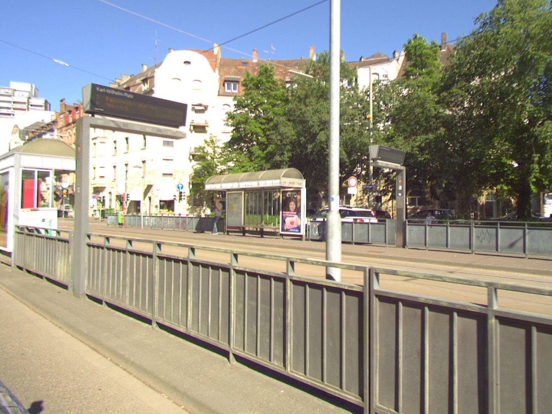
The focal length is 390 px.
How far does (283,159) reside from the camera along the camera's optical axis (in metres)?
28.3

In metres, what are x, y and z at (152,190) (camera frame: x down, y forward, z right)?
(-1.86, 47.65, -14.46)

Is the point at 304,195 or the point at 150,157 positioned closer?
the point at 304,195

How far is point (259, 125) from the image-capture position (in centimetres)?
3364

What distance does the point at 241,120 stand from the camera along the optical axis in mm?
31865

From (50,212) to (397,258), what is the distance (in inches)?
330

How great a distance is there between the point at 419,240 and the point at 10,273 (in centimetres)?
1073

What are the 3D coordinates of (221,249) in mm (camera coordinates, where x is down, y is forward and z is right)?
(1544, 14901, -2007)

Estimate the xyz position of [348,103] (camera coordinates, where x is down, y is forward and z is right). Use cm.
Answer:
(-74, 283, 54)

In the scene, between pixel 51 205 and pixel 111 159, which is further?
pixel 111 159

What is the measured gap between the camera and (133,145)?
51.9m

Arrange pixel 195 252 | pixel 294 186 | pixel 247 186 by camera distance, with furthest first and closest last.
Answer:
pixel 247 186, pixel 294 186, pixel 195 252

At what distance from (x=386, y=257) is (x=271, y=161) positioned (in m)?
19.5

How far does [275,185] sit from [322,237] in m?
2.68

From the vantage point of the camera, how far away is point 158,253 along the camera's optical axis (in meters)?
13.8

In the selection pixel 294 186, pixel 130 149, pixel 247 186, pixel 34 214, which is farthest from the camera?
pixel 130 149

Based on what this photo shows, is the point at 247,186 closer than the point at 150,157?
Yes

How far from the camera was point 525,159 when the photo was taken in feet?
70.1

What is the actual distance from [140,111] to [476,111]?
20.9 meters

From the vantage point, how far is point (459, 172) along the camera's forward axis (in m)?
21.6

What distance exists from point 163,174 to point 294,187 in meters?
35.7

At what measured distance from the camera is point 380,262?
10903 millimetres

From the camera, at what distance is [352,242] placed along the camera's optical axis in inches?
559
